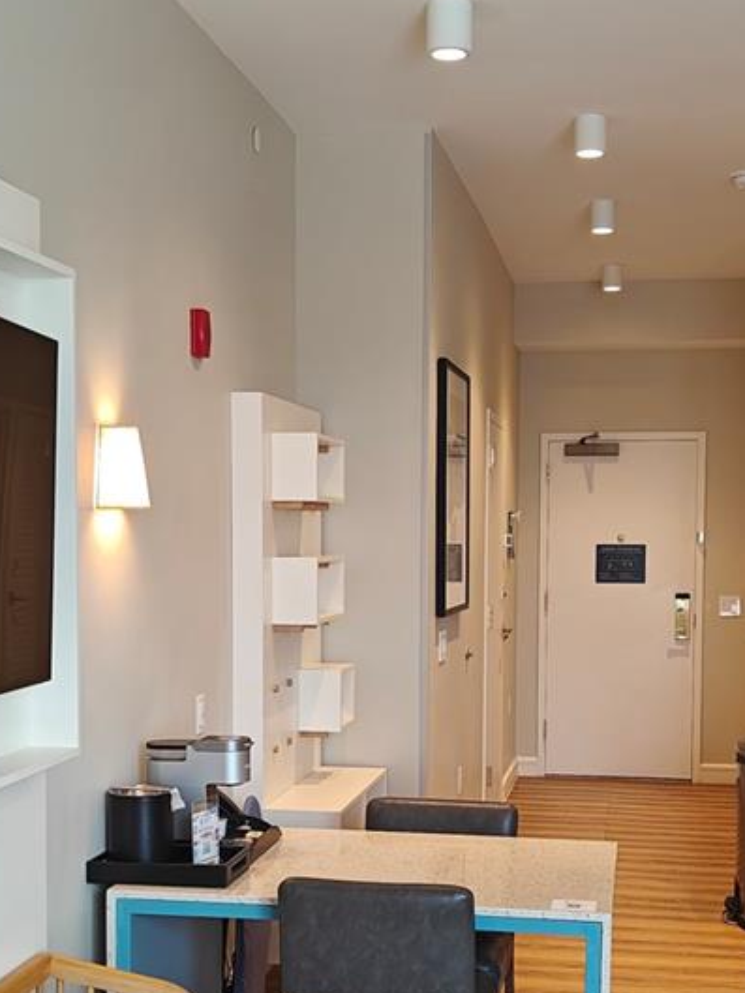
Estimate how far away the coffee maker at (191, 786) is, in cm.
436.8
